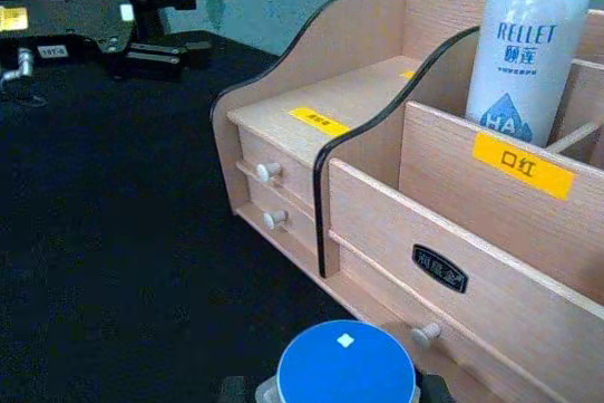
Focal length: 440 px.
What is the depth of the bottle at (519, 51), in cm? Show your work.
Physical size ≈ 4.2 cm
Edges: (479, 40), (569, 66)
Size in pixels = √((569 − 479)² + (66 − 40)²) = 94 px
Depth = focal length × physical size ÷ size in pixels = 440 × 4.2 ÷ 94 = 19.7 cm
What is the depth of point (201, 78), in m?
0.60
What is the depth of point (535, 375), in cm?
17.7
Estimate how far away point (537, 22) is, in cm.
18.6
